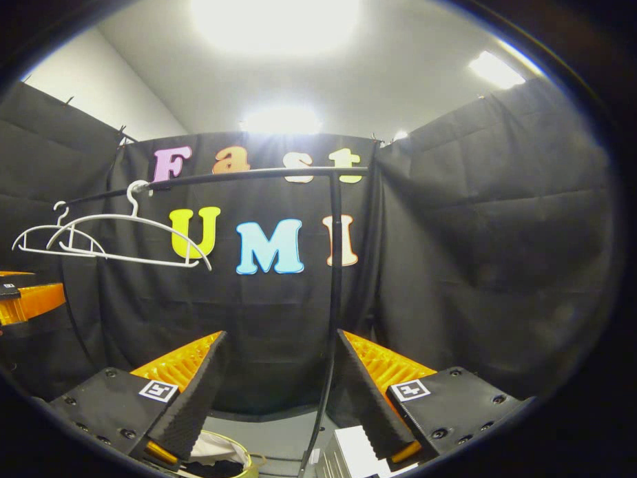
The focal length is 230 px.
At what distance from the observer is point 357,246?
1193mm

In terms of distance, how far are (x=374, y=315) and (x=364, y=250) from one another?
41.1 cm

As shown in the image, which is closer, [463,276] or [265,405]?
[463,276]

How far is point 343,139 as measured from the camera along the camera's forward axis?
1352mm

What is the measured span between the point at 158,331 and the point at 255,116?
287.4 cm

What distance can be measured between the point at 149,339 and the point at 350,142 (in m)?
1.893

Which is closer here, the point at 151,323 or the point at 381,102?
the point at 151,323

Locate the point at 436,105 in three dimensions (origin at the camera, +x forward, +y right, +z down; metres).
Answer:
(2.049, 1.638, -1.926)

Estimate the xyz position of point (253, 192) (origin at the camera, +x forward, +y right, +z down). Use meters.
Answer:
(1.160, -0.353, -0.295)

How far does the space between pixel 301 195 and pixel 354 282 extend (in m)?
0.608

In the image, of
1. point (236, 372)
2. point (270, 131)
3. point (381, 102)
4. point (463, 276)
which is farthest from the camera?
point (381, 102)

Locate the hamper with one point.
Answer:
[239, 456]

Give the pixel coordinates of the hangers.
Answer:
[129,237]

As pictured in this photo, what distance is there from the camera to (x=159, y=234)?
0.998 meters

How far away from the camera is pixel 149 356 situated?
830 millimetres

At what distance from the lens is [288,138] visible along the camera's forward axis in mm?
1277

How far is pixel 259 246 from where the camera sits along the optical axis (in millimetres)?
1119

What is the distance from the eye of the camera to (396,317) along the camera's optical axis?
0.952 m

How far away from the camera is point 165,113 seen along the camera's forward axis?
184.8 cm
